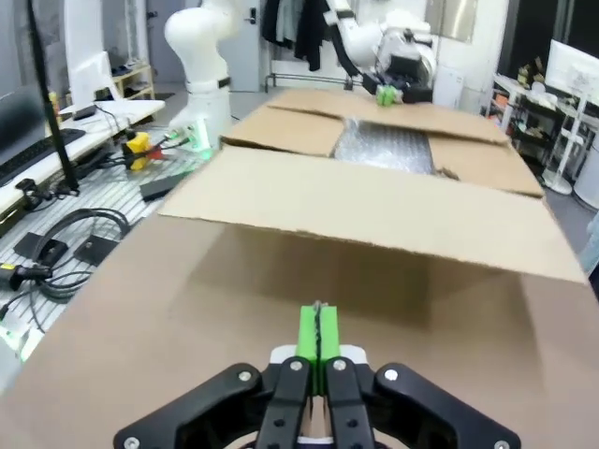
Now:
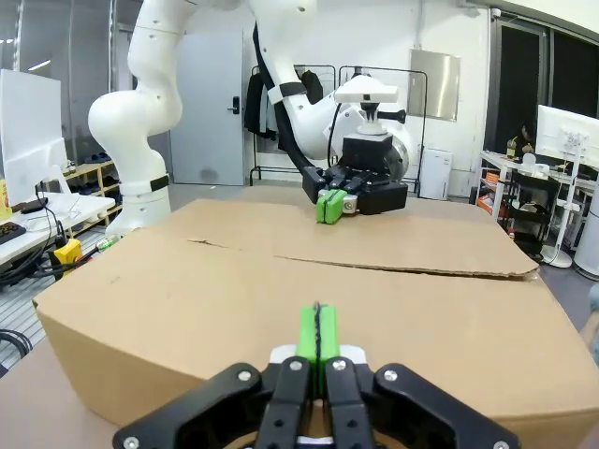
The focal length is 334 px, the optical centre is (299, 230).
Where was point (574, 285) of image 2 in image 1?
[573, 213]
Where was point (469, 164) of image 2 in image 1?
[481, 84]
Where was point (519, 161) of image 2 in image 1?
[529, 88]
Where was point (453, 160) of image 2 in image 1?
[465, 79]
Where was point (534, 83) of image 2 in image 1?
[552, 16]
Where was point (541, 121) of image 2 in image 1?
[553, 55]
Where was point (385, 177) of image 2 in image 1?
[417, 81]
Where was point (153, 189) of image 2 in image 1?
[220, 87]
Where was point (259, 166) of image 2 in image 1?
[274, 73]
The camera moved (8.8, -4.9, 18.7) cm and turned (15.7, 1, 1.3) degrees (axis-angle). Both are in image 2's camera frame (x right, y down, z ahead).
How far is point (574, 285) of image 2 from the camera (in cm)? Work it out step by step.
Same point in image 1: (573, 213)
Lens distortion: too large to triangulate
Depth: about 201.9 cm
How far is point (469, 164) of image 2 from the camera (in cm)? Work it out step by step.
Same point in image 1: (481, 84)
Lens distortion: too large to triangulate
Depth: about 383.7 cm
